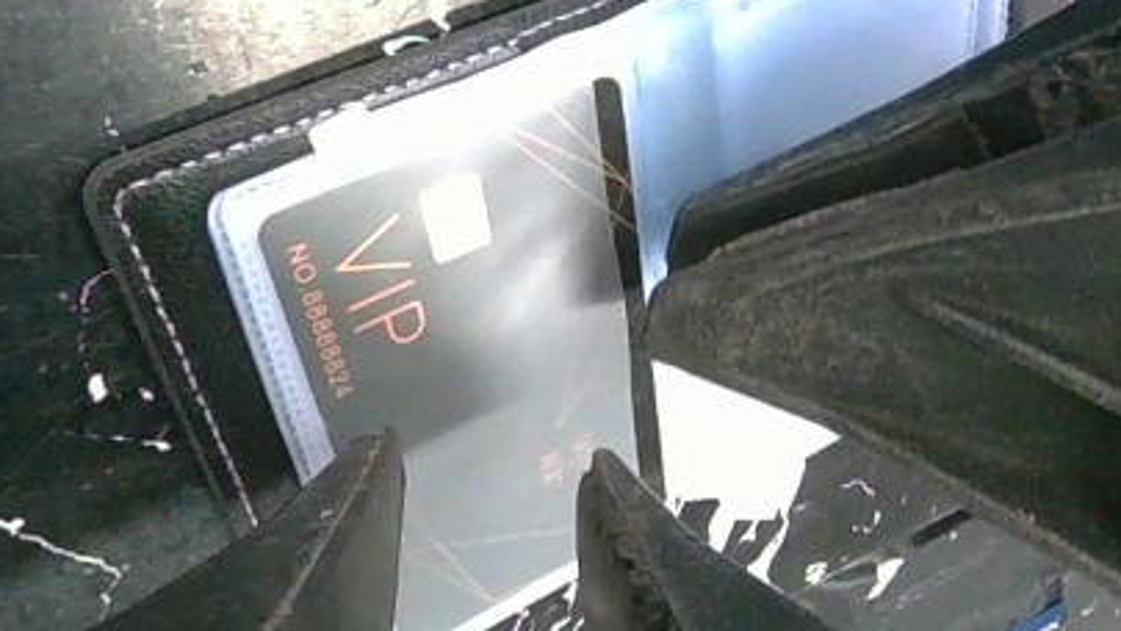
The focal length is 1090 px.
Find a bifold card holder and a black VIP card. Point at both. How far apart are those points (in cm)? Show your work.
Bifold card holder: pixel (411, 239), depth ≈ 15.1 cm
Black VIP card: pixel (458, 291), depth ≈ 15.8 cm
Offset in the image plane ≈ 0.9 cm
Depth offset = 15.8 - 15.1 = 0.7 cm
Straight-line distance = √(offset in the image plane² + depth offset²) = √(0.9² + 0.7²) = 1.1 cm
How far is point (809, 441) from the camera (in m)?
0.226
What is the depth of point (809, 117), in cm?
17.9
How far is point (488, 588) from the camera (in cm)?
19.5
